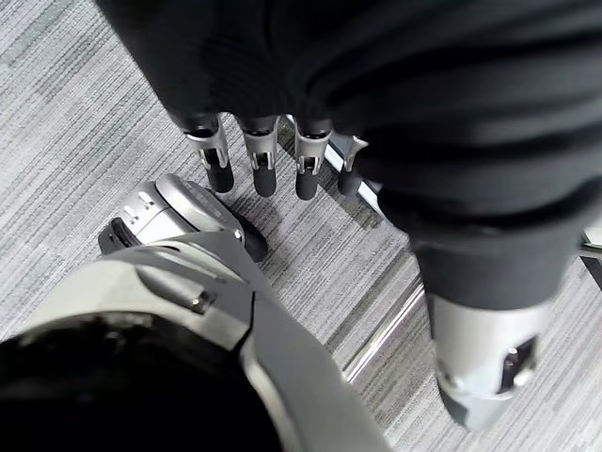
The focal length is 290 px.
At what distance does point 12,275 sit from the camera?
20.85 inches

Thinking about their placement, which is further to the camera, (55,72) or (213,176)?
(55,72)

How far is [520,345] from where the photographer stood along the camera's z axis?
3.54 inches

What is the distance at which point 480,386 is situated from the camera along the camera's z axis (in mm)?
103

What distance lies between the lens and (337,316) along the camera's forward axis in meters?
0.697

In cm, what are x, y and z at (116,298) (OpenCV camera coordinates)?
(-7.4, 2.1, 11.4)

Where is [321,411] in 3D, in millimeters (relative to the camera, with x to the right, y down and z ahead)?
(4, 55, 96)

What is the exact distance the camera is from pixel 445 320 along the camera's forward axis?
0.304ft

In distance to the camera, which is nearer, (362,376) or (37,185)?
(37,185)

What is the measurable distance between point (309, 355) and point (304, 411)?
31 millimetres

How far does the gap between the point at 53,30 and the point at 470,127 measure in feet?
2.383

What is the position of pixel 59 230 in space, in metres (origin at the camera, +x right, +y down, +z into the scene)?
(-0.451, -0.023, 0.537)

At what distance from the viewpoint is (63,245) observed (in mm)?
542

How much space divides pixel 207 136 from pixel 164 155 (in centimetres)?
46.5

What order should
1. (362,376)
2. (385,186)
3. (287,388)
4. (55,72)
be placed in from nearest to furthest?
1. (385,186)
2. (287,388)
3. (55,72)
4. (362,376)

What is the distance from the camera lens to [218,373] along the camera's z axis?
93mm

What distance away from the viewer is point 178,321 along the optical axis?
0.109 metres

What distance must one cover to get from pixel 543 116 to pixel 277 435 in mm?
90

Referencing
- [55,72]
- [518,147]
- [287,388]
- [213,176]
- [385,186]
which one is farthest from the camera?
[55,72]

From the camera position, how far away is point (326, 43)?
0.180 feet

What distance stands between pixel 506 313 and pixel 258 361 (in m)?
0.074

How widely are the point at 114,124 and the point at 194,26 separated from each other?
58.4cm

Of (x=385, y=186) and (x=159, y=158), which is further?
(x=159, y=158)
